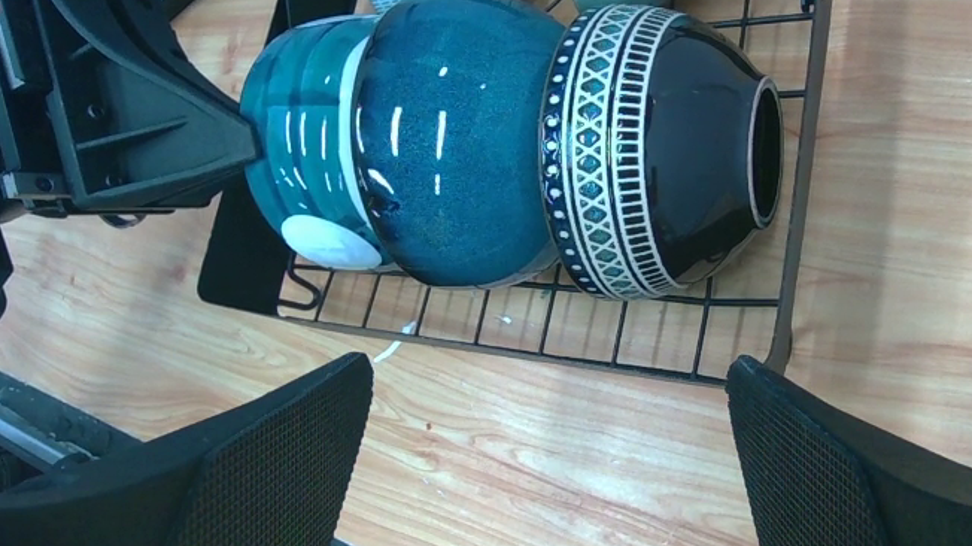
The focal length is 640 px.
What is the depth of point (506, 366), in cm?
32.6
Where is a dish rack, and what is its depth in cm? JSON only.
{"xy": [677, 336], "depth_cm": 29.1}
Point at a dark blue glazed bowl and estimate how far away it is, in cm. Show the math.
Position in the image: (453, 72)
Edge pixels: (355, 135), (537, 141)
Size in pixels = √((537 − 355)² + (141 − 135)²) = 182 px
Physical size ≈ 6.1 cm
Depth = focal length × physical size / size in pixels = 640 × 6.1 / 182 = 21.5 cm
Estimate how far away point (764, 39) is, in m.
0.30
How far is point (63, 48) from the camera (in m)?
0.26
